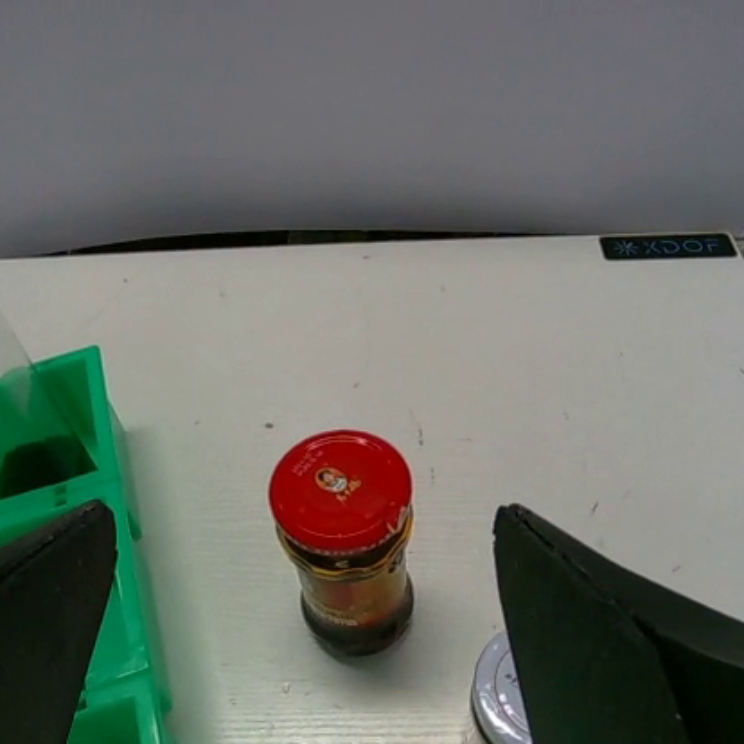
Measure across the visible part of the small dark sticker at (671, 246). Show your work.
True size ≈ 11.2 cm
Edge pixels: (601, 249), (732, 245)
Size in the image = sqrt((732 - 601)^2 + (249 - 245)^2) = 131 px
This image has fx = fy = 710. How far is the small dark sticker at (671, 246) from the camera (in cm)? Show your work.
Distance from the camera = focal length * true size / size in the image = 710 * 11.2 / 131 = 60.7 cm
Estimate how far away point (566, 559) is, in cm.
10.9
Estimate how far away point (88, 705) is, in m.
0.33
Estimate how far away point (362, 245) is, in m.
0.65
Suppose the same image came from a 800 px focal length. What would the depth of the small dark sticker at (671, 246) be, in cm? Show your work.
Distance from the camera = focal length * true size / size in the image = 800 * 11.2 / 131 = 68.4 cm
